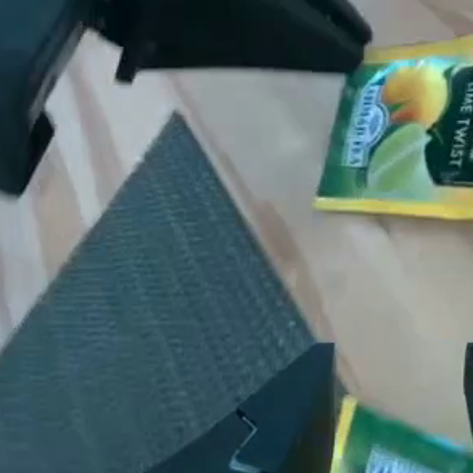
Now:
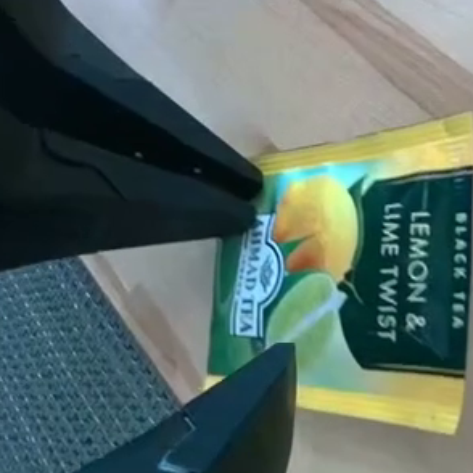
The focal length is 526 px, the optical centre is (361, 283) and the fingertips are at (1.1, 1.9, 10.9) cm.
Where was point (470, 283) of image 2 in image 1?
out of view
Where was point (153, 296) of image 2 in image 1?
[277, 209]
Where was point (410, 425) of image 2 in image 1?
[462, 217]
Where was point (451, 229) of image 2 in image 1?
out of view
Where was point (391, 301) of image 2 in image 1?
[462, 141]
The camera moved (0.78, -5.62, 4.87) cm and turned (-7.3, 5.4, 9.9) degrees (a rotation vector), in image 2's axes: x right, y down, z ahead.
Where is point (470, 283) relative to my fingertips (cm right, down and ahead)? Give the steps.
In image 1: out of view, so can't triangulate
Depth ≈ 11.2 cm
Right of the camera = (x − centre x) × depth ÷ focal length = (470 − 361) × 11.2 ÷ 526 = 2.3 cm
Down from the camera = (y − centre y) × depth ÷ focal length = (283 − 283) × 11.2 ÷ 526 = 0.0 cm
Offset = (right, down, depth) − fingertips = (2.3, 0.0, 11.2) − (1.1, 1.9, 10.9) = (1.2, -1.9, 0.3) cm
Between the fingers? maybe
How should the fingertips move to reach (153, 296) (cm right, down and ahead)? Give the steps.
In image 1: (277, 209)
Lens distortion: small
Without the rotation = (277, 209) rotated by (7.3, -5.4, -9.9) degrees = (205, 158)
Parallax in y = 158 − 296 = -138 px
Pixels from centre = 158 − 283 = -125 px
Depth = (focal length × move down − pixels from centre × move ahead) ÷ parallax = (526 × (-5.62) − (-125) × 4.87) ÷ (-138) = (-2956.12 − (-608.75)) ÷ (-138) = -2347.37 ÷ (-138) = 17.0 cm
Right of the camera = (x − centre x) × depth ÷ focal length = (153 − 361) × 17.0 ÷ 526 = -6.7 cm
Down from the camera = (y − centre y) × depth ÷ focal length = (296 − 283) × 17.0 ÷ 526 = 0.4 cm
Offset = (right, down, depth) − fingertips = (-6.7, 0.4, 17.0) − (1.1, 1.9, 10.9) = (-7.8, -1.5, 6.1) cm
Between the fingers? no
